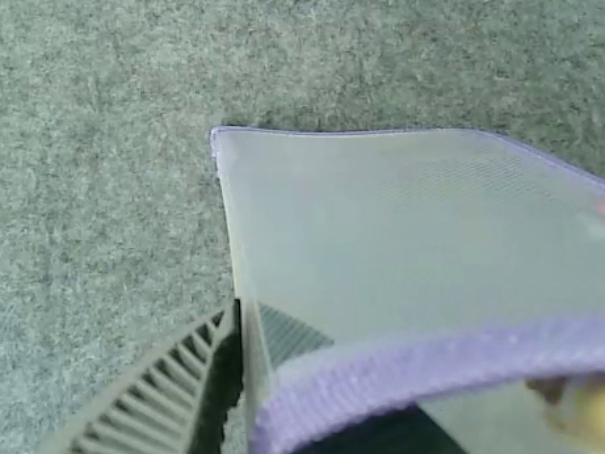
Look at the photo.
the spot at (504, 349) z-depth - 4 inches.
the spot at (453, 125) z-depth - 11 inches.
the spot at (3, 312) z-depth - 11 inches.
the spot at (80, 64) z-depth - 11 inches.
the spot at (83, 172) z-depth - 11 inches.
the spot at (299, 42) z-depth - 11 inches.
